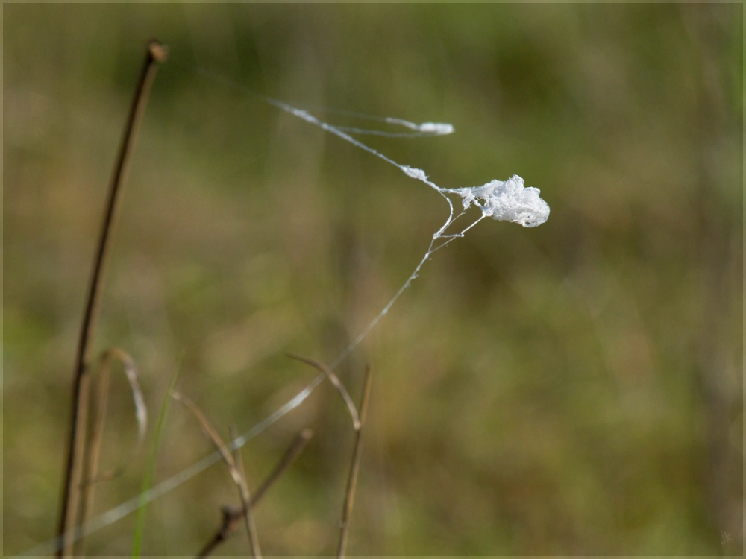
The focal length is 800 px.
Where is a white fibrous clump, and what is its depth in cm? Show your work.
Location: (507, 201)
Edge pixels: (452, 191), (548, 210)
Size in the image = sqrt((548 - 452)^2 + (210 - 191)^2) = 98 px
True size: about 2.0 cm
Distance = focal length * true size / size in the image = 800 * 2.0 / 98 = 16.3 cm
